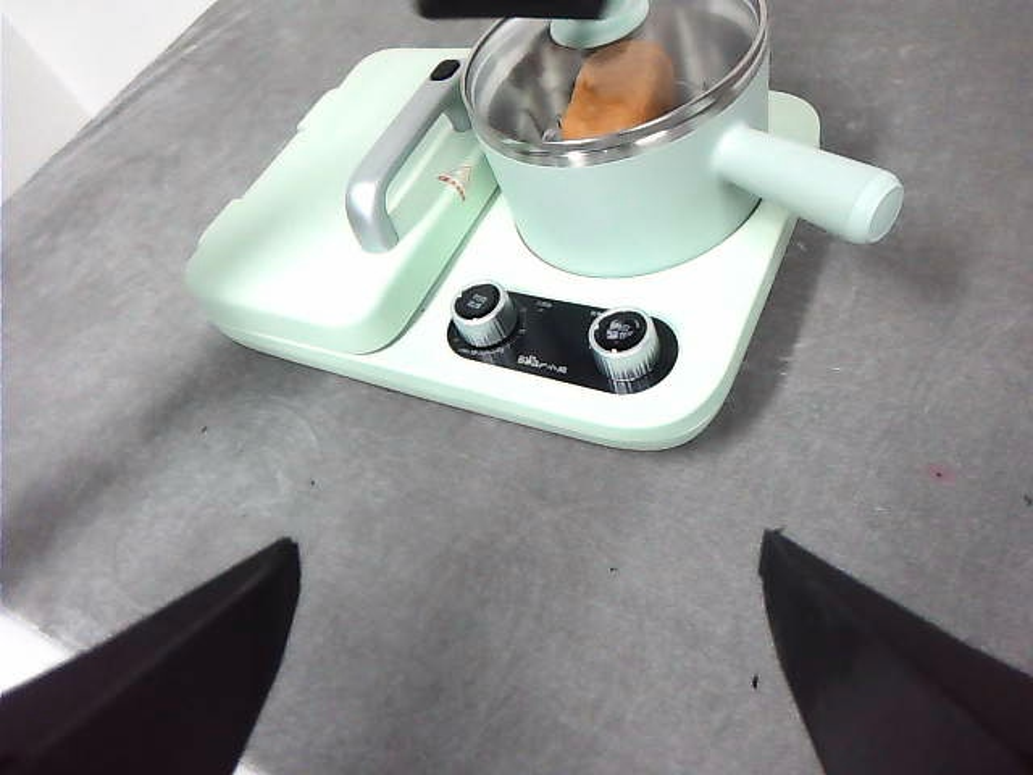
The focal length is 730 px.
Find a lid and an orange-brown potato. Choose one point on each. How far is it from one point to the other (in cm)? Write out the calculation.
Lid: pixel (669, 36), depth ≈ 38.6 cm
Orange-brown potato: pixel (625, 81), depth ≈ 37.0 cm
Gap in the image plane ≈ 3.9 cm
Depth gap = 38.6 - 37.0 = 1.6 cm
Distance = sqrt(gap in the image plane^2 + depth gap^2) = sqrt(3.9^2 + 1.6^2) = 4.2 cm
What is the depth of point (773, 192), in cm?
34.1
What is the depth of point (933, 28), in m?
0.530
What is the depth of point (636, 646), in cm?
34.4
